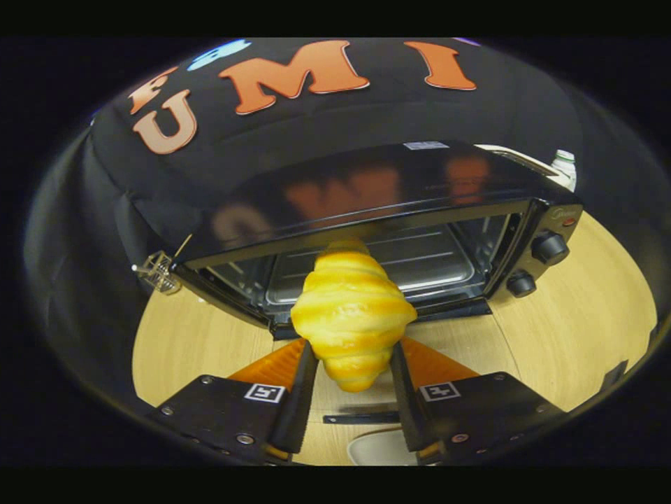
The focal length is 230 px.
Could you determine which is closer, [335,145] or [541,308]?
[541,308]

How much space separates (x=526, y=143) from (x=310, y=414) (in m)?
1.112

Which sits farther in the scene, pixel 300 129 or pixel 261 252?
pixel 300 129

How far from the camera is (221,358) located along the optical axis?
0.309 m

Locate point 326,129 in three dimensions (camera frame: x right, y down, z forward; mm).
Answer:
(-36, -443, 623)

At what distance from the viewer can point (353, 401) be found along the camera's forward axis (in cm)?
21.4

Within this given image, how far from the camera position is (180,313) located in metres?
0.430

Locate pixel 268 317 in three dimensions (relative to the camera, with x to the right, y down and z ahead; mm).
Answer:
(-92, 100, 290)

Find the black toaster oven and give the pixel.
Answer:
(383, 209)

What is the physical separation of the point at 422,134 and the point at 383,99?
0.612ft

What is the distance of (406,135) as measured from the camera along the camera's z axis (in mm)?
624

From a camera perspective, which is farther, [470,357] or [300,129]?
[300,129]

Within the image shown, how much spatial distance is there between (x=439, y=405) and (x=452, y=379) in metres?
0.026

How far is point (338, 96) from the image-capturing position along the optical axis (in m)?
0.530

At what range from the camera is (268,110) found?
0.562 m

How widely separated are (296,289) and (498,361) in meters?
0.280

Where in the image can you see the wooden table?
[572,336]

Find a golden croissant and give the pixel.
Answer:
(351, 315)

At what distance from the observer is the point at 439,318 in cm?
24.7

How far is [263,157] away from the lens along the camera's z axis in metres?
0.697

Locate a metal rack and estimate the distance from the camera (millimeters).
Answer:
[439,263], 251 millimeters
